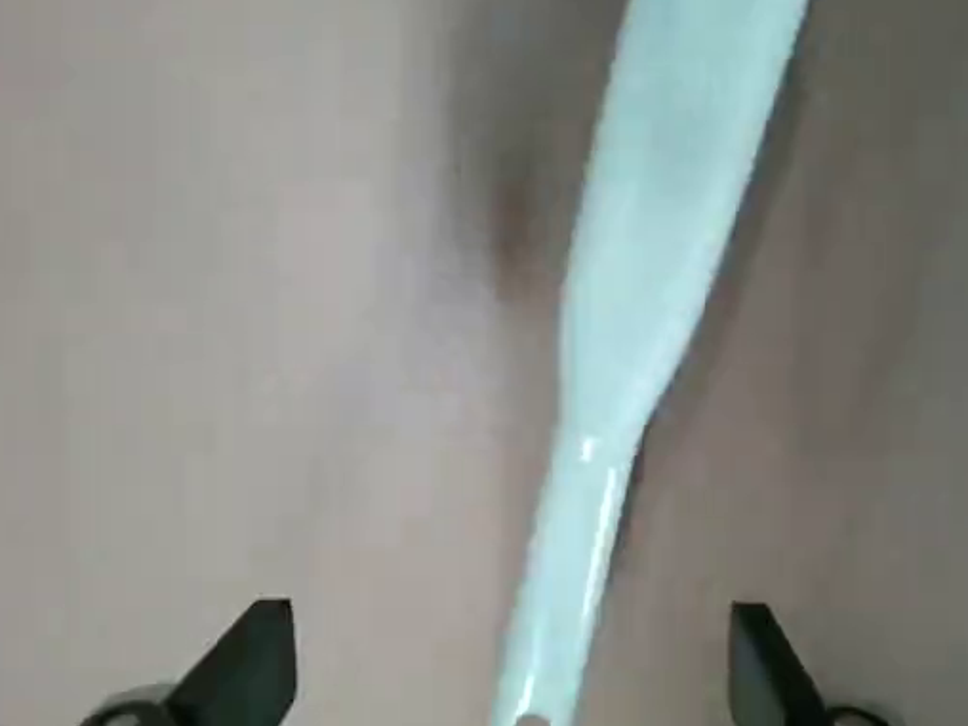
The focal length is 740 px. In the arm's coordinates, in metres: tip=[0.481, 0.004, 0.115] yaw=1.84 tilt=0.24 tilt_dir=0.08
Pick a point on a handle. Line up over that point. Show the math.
Handle: pixel (593, 479)
Where the gripper would land: (541, 465)
Offset right in the picture ≈ 0.016 m
Offset up in the picture ≈ 0.000 m
Picture right, in the arm's axes = (cos(yaw), sin(yaw)) = (cos(1.84), sin(1.84)) = (-0.266, 0.964)
Picture up, in the arm's axes = (-sin(yaw), cos(yaw)) = (-0.964, -0.266)
Move = offset right · picture right + offset up · picture up = 0.016 · (-0.266, 0.964) + 0.000 · (-0.964, -0.266) = (-0.004, 0.015) m
Goal = tip + move = (0.481, 0.004) + (-0.004, 0.015) = (0.477, 0.019) m
Distance to move = √((-0.004)² + 0.015²) = 0.016 m
Lined up before moving (within 0.02 m)? 0.016 < 0.02, so yes
